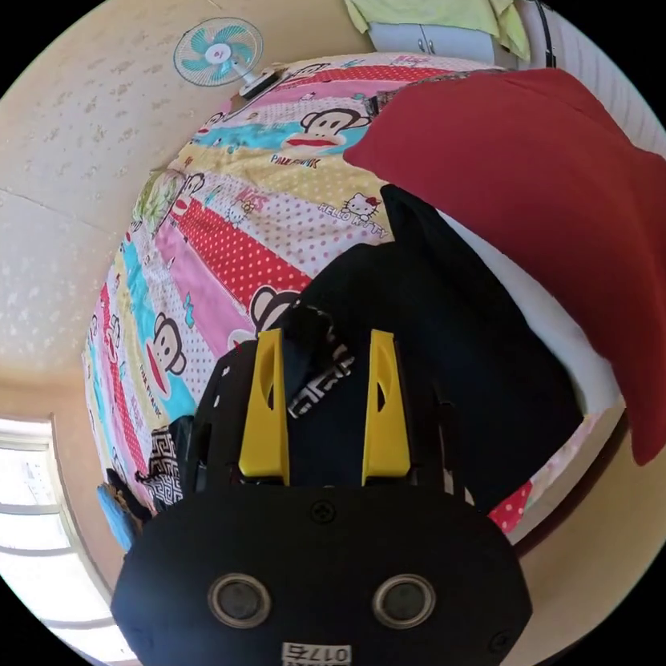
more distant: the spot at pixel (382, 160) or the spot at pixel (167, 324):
The spot at pixel (167, 324)
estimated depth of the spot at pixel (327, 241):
40cm
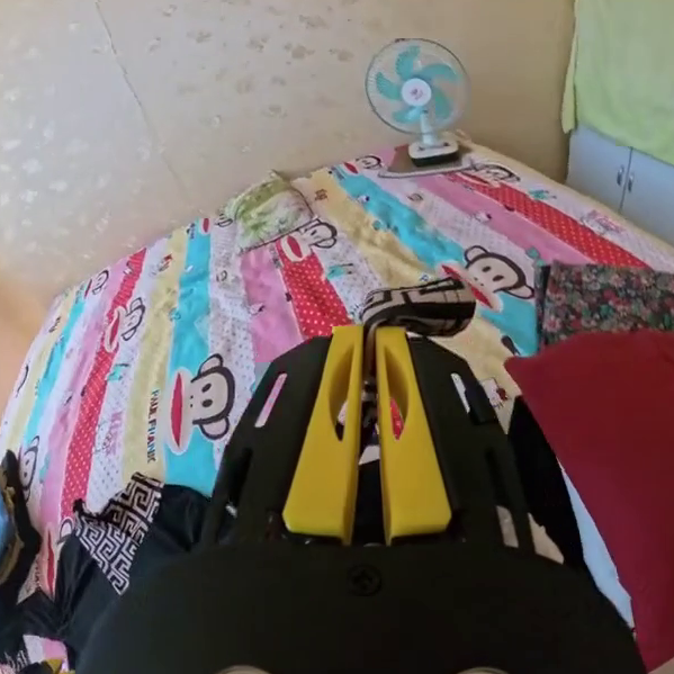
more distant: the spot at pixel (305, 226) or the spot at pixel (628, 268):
The spot at pixel (305, 226)
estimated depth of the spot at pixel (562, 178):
192cm
